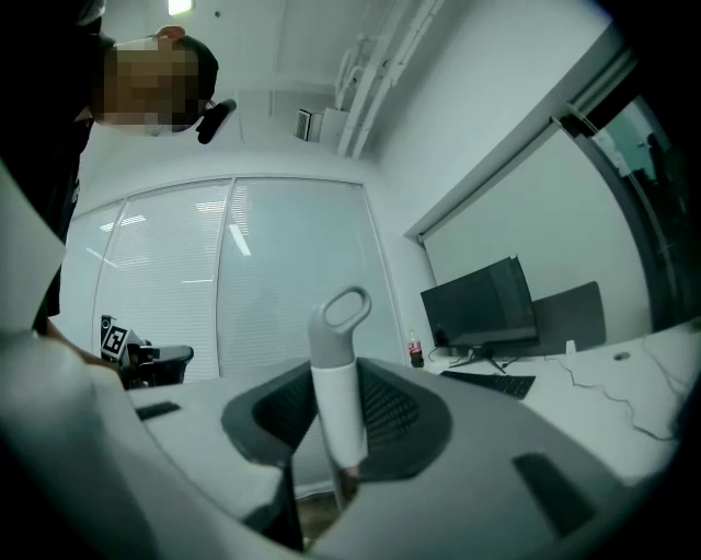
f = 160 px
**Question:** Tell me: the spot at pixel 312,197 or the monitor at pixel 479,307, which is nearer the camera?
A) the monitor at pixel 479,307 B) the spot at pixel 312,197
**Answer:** A

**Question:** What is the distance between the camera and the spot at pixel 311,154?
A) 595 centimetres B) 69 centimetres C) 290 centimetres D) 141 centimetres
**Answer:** D

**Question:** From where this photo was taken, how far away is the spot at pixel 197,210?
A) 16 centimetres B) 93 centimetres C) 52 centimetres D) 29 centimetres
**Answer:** B

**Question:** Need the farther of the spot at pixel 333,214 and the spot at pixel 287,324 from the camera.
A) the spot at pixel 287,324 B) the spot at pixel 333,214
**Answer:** B

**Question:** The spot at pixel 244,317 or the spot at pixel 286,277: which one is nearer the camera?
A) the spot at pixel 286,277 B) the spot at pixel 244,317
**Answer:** B

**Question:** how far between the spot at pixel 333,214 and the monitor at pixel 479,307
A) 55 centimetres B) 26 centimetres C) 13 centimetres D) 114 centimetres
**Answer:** D

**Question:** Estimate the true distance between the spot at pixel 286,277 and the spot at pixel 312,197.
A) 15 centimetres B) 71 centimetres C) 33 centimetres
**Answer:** B

